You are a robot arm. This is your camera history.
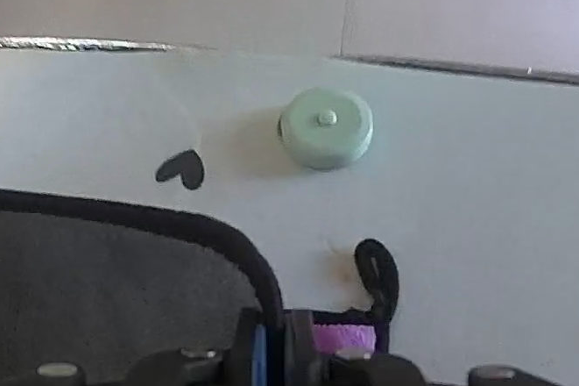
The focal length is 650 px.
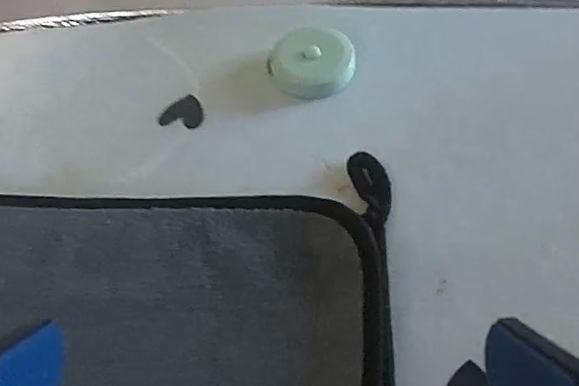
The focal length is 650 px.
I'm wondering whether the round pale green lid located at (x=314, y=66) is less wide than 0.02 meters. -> No.
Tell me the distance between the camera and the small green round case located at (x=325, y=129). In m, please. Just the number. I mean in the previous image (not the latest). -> 0.35
